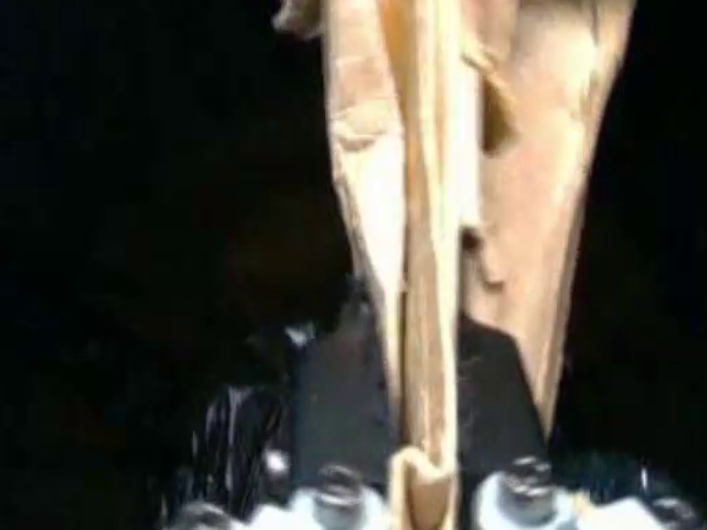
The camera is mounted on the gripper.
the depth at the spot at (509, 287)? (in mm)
133
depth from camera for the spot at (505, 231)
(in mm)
134
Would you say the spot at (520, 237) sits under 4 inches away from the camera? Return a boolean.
False
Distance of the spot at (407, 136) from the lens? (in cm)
12.0
